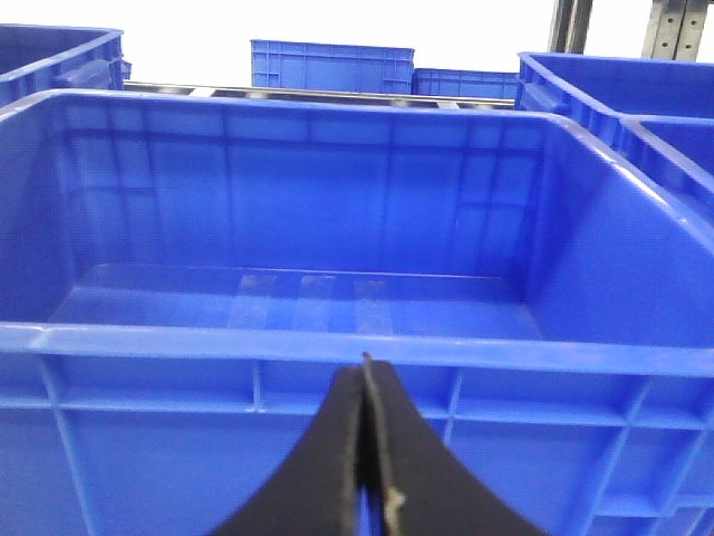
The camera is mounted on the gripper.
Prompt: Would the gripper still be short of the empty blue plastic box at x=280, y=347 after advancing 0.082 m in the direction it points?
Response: No

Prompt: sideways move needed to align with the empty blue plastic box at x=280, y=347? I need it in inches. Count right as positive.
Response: -1.0

